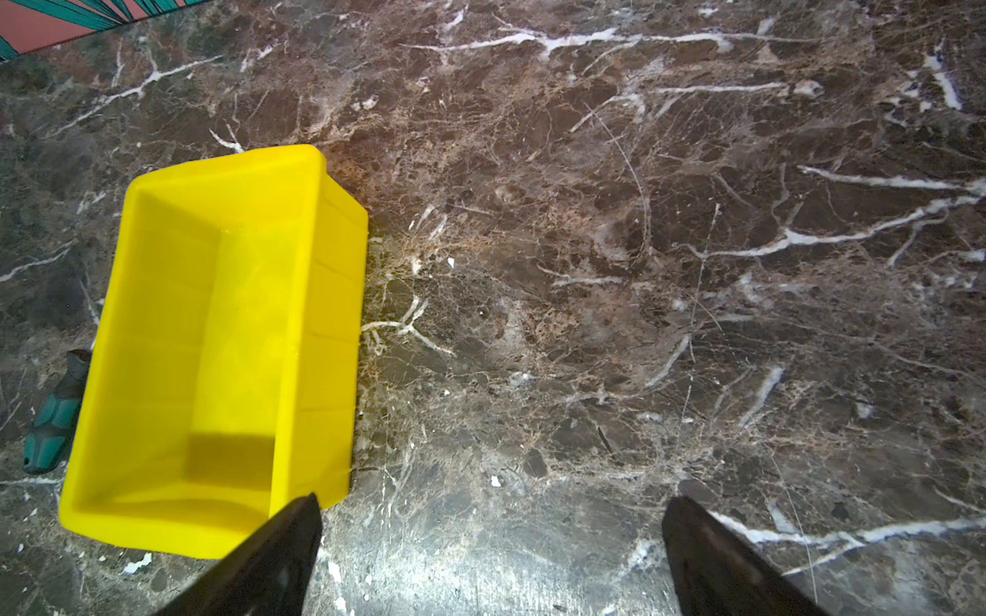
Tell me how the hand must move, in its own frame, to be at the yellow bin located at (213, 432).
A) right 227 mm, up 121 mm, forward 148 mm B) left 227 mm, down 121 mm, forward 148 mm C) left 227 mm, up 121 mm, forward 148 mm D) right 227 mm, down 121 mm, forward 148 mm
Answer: B
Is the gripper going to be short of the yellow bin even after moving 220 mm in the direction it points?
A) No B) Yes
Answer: A
